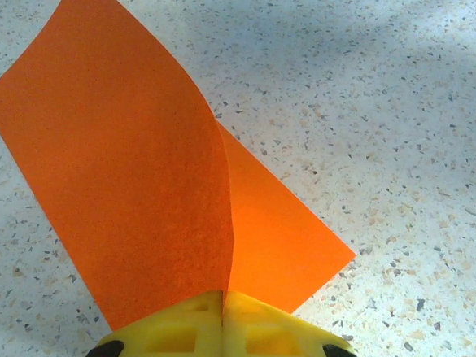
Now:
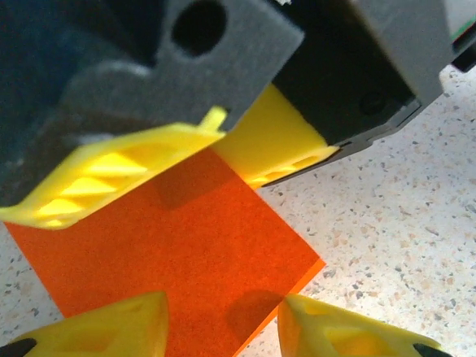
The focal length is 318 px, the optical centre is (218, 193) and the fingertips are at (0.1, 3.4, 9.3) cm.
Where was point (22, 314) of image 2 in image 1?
[60, 280]
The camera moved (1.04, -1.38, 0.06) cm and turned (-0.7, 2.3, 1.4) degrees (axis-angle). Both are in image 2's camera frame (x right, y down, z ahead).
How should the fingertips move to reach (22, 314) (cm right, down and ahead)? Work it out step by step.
In image 1: (60, 280)
Lens distortion: small
Without the rotation = (60, 280) rotated by (0.7, -2.3, -1.4) degrees = (47, 282)
Disparity in y = 282 - 314 = -32 px
Pixels from centre = 282 - 193 = 89 px
Depth = (focal length × move down - pixels from centre × move ahead) / disparity = (318 × (-1.38) - 89 × 0.06) / (-32) = (-438.84 - 5.34) / (-32) = -444.18 / (-32) = 13.9 cm
Right of the camera = (x - centre x) × depth / focal length = (22 - 218) × 13.9 / 318 = -8.6 cm
Down from the camera = (y - centre y) × depth / focal length = (314 - 193) × 13.9 / 318 = 5.3 cm
Offset = (right, down, depth) - fingertips = (-8.6, 5.3, 13.9) - (0.1, 3.4, 9.3) = (-8.7, 1.9, 4.6) cm
Between the fingers? no
